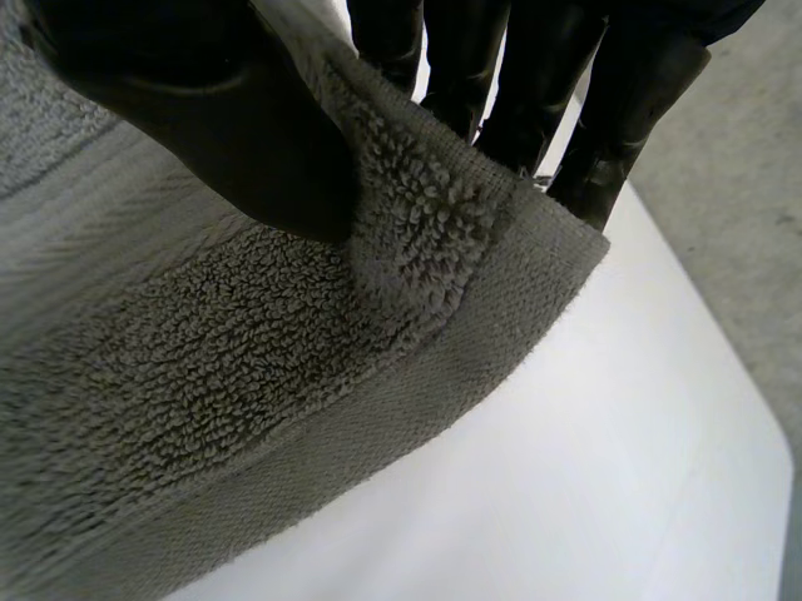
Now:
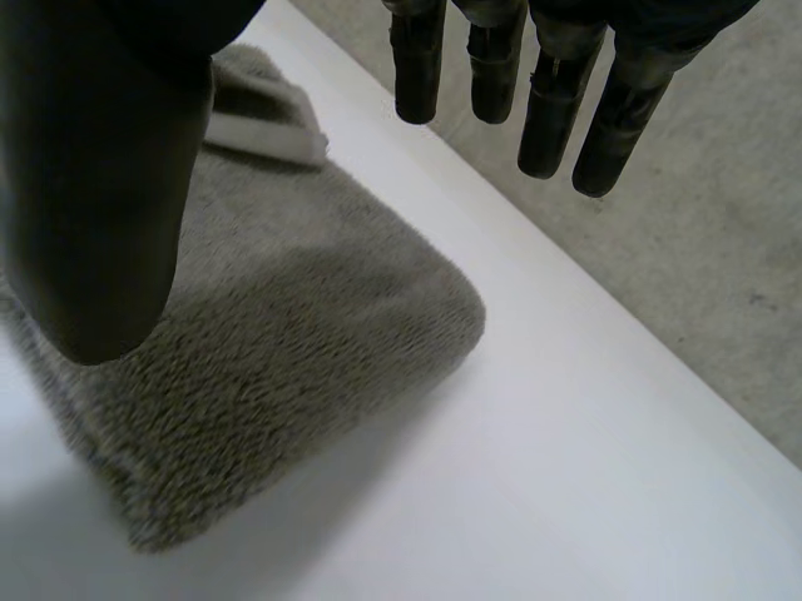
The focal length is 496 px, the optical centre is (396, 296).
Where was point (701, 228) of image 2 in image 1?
[751, 129]
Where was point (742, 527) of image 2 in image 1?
[651, 416]
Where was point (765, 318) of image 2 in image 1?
[786, 243]
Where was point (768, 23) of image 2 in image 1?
out of view
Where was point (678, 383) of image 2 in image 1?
[664, 287]
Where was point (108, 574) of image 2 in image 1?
out of view
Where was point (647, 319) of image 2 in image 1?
[662, 221]
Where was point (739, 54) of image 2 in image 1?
out of view
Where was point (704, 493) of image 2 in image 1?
[626, 379]
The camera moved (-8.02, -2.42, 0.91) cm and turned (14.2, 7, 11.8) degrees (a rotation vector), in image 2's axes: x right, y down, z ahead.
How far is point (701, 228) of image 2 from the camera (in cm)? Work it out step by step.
Match in image 1: (751, 129)
Lens distortion: small
Without the rotation = (751, 129) rotated by (-14.2, -7, -11.8) degrees = (625, 210)
Shift in x = 625 - 701 = -76 px
Pixels from centre = 625 - 396 = 229 px
Depth = (focal length * move right - pixels from centre * move ahead) / shift = (496 * (-8.02) - 229 * 0.91) / (-76) = (-3977.92 - 208.39) / (-76) = -4186.31 / (-76) = 55.1 cm
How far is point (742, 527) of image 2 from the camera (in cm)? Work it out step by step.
Match in image 1: (651, 416)
Lens distortion: small
Without the rotation = (651, 416) rotated by (-14.2, -7, -11.8) degrees = (627, 493)
Shift in x = 627 - 742 = -115 px
Pixels from centre = 627 - 396 = 231 px
Depth = (focal length * move right - pixels from centre * move ahead) / shift = (496 * (-8.02) - 231 * 0.91) / (-115) = (-3977.92 - 210.21) / (-115) = -4188.13 / (-115) = 36.4 cm
